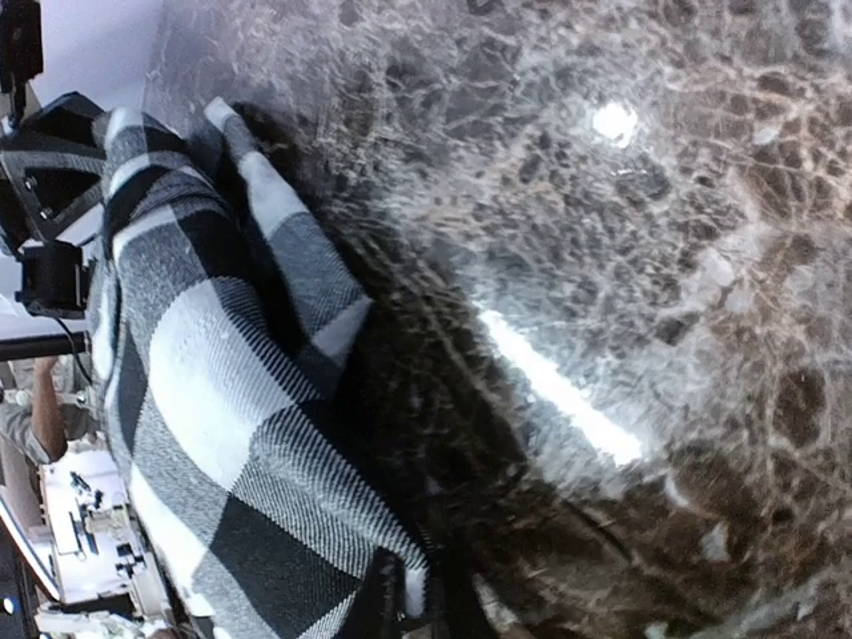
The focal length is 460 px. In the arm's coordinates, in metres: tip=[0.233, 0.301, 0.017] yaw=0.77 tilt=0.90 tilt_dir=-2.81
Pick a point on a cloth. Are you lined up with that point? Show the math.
Cloth: at (226, 306)
Spot straight below the gripper: (448, 535)
Error right in the image: about -0.037 m
Error up in the image: about 0.054 m
Image right, in the arm's axes = (cos(yaw), sin(yaw)) = (cos(0.77), sin(0.77)) = (0.718, 0.696)
Image up, in the arm's axes = (-sin(yaw), cos(yaw)) = (-0.696, 0.718)
Move = error right * image right + error up * image up = -0.037 * (0.718, 0.696) + 0.054 * (-0.696, 0.718) = (-0.064, 0.013) m
Target = tip + move = (0.233, 0.301) + (-0.064, 0.013) = (0.169, 0.314) m
Length of the move = sqrt((-0.064)^2 + 0.013^2) = 0.065 m
Lined up (within 0.02 m)? 0.065 >= 0.02, so no
